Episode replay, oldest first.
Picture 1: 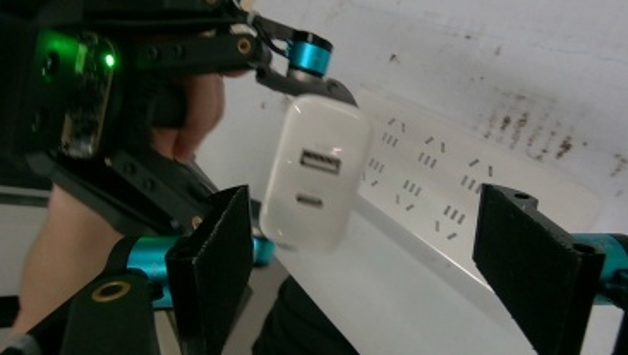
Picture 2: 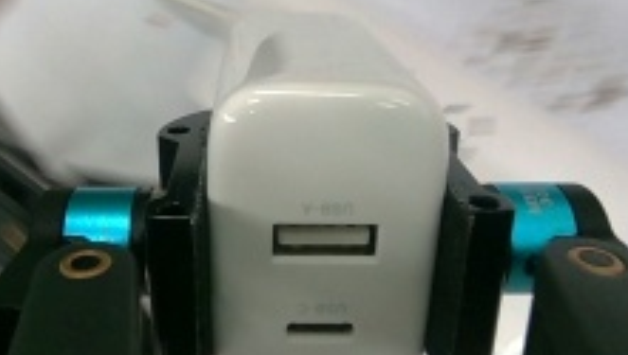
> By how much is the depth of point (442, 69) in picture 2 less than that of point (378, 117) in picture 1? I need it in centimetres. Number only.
6.7
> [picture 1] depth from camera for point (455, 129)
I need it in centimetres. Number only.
31.0
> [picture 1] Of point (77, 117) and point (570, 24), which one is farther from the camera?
point (570, 24)
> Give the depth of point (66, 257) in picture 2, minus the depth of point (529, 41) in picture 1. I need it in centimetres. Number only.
-20.9
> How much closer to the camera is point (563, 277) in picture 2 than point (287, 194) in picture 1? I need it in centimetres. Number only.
6.9
